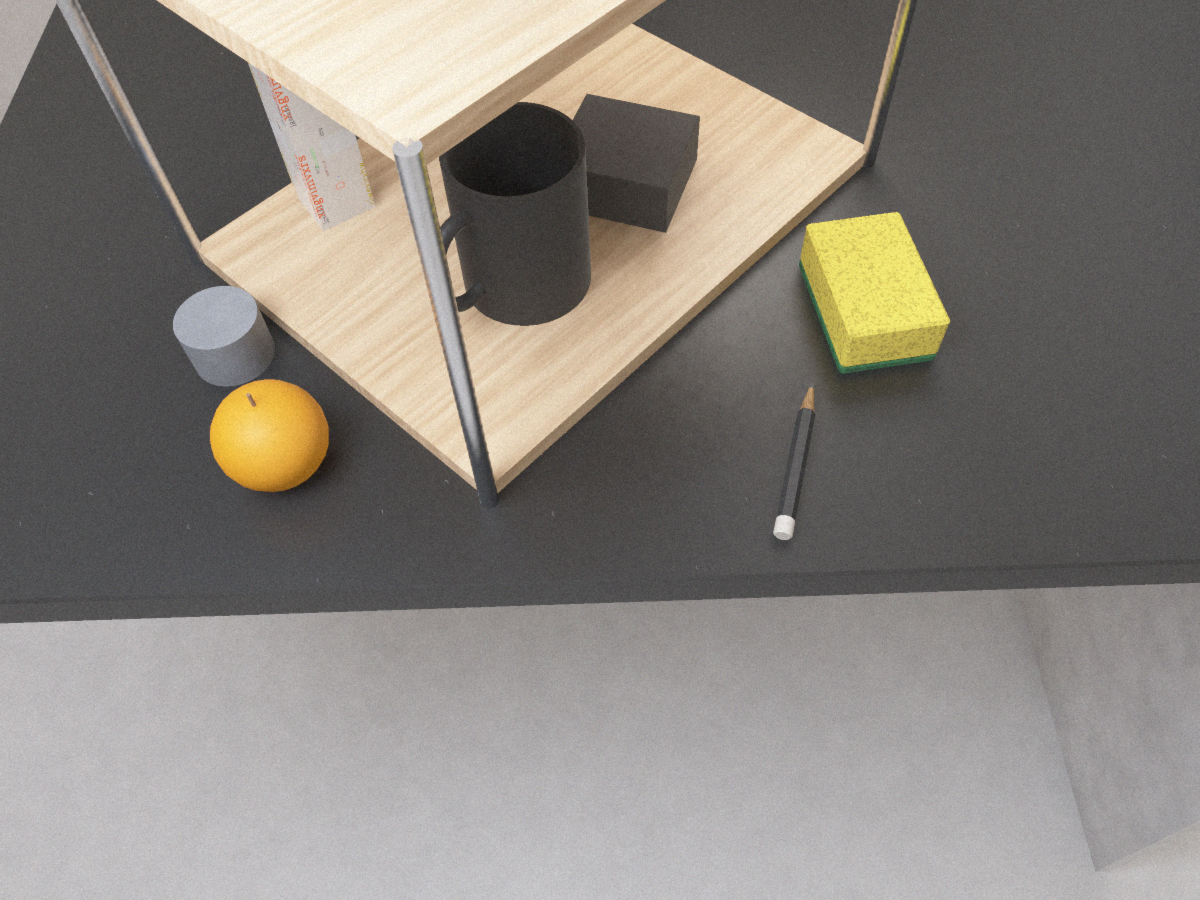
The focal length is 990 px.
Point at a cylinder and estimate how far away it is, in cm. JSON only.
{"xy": [224, 335], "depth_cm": 61.8}
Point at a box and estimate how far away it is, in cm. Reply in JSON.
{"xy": [636, 160], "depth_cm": 67.4}
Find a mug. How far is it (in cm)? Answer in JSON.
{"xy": [523, 234], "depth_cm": 58.1}
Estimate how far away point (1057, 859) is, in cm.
130.8
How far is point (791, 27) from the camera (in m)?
0.839
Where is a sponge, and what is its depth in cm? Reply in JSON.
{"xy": [872, 293], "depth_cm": 62.3}
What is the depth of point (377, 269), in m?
0.680
